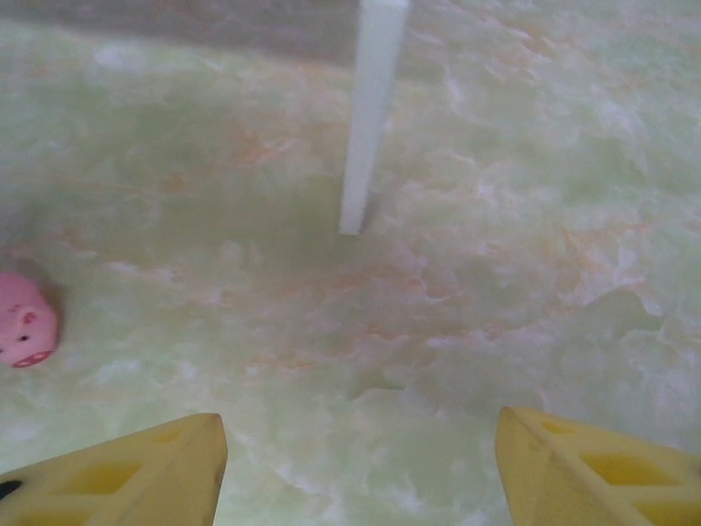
Query: how far the white shelf leg at pixel (367, 110) from the point at (552, 273)
Result: 0.168 m.
Query: What is the depth value of the white shelf leg at pixel (367, 110)?
Result: 0.143 m.
Query: Find the distance between the point at (154, 323) and the camera.
Result: 0.223 m.
